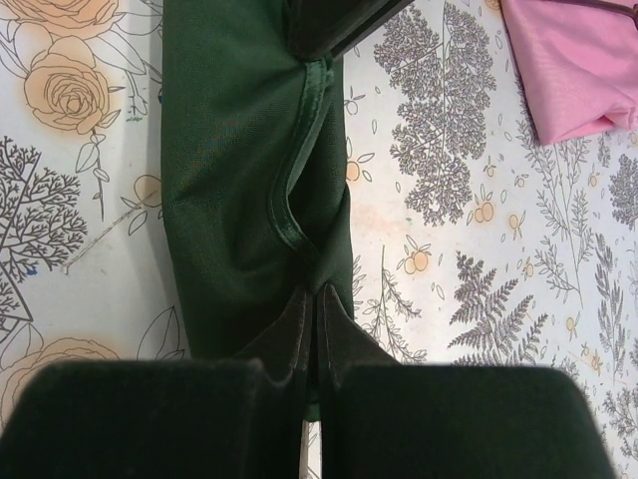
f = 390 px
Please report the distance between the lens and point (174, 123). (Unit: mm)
137 millimeters.
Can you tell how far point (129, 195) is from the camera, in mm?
146 millimeters.
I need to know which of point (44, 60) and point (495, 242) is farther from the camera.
Point (495, 242).
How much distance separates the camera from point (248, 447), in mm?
34 millimeters.
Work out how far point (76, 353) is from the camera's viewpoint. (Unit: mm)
136 millimeters.
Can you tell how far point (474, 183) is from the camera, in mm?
228 millimeters.
